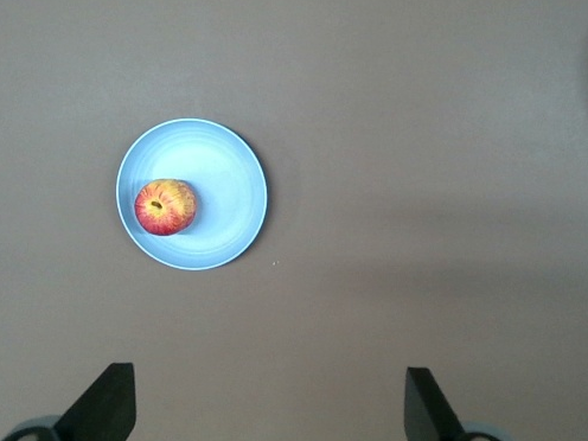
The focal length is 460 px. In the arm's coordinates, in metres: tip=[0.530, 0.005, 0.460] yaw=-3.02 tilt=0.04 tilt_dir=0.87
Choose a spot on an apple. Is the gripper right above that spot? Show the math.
Apple: pixel (166, 202)
Where the gripper would land: (302, 226)
Offset right in the image ≈ -0.164 m
Offset up in the image ≈ 0.041 m
Image right, in the arm's axes = (cos(yaw), sin(yaw)) = (cos(-3.02), sin(-3.02)) = (-0.993, -0.121)
Image up, in the arm's axes = (-sin(yaw), cos(yaw)) = (0.121, -0.993)
Move = offset right * image right + offset up * image up = -0.164 * (-0.993, -0.121) + 0.041 * (0.121, -0.993) = (0.168, -0.021) m
Target = tip + move = (0.530, 0.005) + (0.168, -0.021) = (0.698, -0.016) m
Distance to move = sqrt(0.168^2 + (-0.021)^2) = 0.169 m
Lined up (within 0.02 m)? 0.169 >= 0.02, so no
